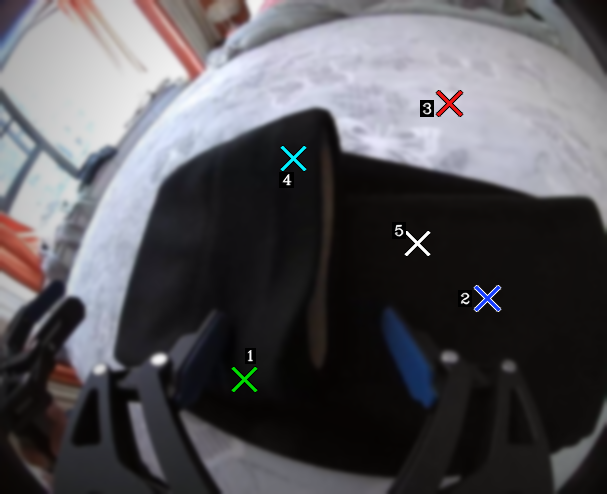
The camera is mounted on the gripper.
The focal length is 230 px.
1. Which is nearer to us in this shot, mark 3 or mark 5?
Mark 5
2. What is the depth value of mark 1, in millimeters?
96 millimetres
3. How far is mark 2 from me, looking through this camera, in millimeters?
103 millimetres
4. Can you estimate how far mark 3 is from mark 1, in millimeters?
312 millimetres
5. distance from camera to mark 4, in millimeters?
121 millimetres
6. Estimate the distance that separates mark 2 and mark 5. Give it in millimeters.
58 millimetres
